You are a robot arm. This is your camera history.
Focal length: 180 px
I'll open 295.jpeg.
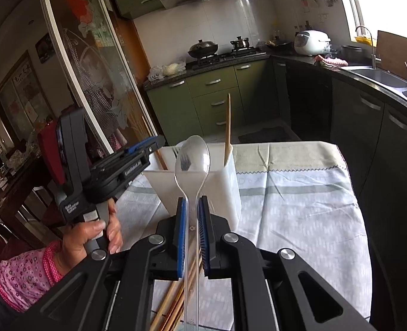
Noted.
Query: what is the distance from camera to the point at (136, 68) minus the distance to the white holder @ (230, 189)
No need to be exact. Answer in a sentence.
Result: I'd say 132 cm.
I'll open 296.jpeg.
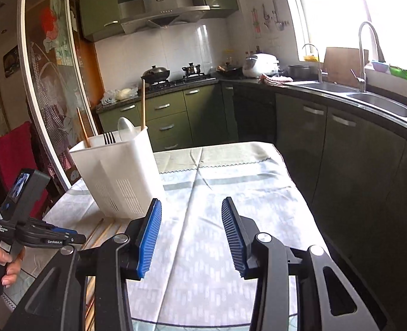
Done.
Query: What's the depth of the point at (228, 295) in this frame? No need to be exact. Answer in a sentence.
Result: That's 18 cm.
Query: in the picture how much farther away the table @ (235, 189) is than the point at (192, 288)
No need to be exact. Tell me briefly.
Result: Around 16 cm, I think.
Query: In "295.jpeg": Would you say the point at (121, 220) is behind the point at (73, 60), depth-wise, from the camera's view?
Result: Nope.
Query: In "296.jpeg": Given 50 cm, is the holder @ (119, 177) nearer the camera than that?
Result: Yep.
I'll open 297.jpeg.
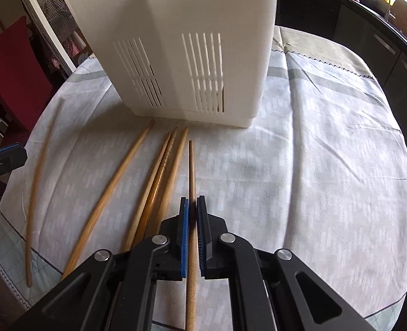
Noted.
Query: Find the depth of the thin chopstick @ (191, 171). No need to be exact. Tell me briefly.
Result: About 15 cm.
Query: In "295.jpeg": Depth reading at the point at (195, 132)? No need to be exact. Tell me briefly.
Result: Somewhere near 193 cm.
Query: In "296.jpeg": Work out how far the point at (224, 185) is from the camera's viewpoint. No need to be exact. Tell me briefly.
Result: Around 37 cm.
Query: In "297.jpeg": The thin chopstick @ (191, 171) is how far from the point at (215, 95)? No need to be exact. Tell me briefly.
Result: Approximately 6 cm.
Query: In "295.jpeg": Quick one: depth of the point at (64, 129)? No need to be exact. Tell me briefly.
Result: 14 cm, roughly.
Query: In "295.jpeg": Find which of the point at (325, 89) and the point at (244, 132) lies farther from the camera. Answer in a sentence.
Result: I'd go with the point at (244, 132).
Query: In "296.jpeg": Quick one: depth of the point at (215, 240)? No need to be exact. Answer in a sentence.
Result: It's 26 cm away.
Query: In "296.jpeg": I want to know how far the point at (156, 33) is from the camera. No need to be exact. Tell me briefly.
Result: 175 cm, roughly.
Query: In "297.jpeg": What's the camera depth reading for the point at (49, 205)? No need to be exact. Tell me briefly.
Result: 15 cm.
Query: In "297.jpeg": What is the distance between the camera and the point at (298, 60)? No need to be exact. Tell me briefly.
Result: 21 cm, roughly.
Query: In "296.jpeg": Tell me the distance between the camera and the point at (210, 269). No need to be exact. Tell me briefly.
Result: 22 cm from the camera.
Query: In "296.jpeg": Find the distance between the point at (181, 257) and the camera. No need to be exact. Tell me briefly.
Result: Depth: 24 cm.
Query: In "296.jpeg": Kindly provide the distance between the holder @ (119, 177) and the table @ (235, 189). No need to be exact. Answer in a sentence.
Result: They're about 22 cm apart.
